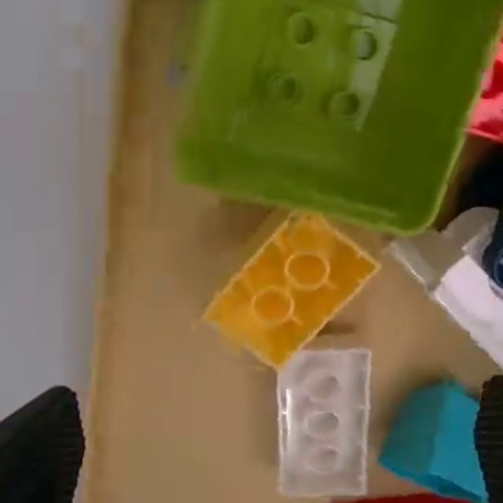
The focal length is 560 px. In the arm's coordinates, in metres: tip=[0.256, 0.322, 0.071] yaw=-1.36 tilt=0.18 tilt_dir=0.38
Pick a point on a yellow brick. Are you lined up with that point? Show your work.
Yellow brick: at (295, 287)
Spot straight below the gripper: (286, 257)
Gap right in the image ≈ 0.003 m
Gap up in the image ≈ -0.009 m
Image right, in the arm's axes = (cos(yaw), sin(yaw)) = (cos(-1.36), sin(-1.36)) = (0.209, -0.978)
Image up, in the arm's axes = (-sin(yaw), cos(yaw)) = (0.978, 0.209)
Move = gap right × image right + gap up × image up = 0.003 × (0.209, -0.978) + (-0.009) × (0.978, 0.209) = (-0.008, -0.005) m
New position = tip + move = (0.256, 0.322) + (-0.008, -0.005) = (0.248, 0.317) m
Length of the move = √((-0.008)² + (-0.005)²) = 0.009 m
Lined up (within 0.02 m)? 0.009 < 0.02, so yes
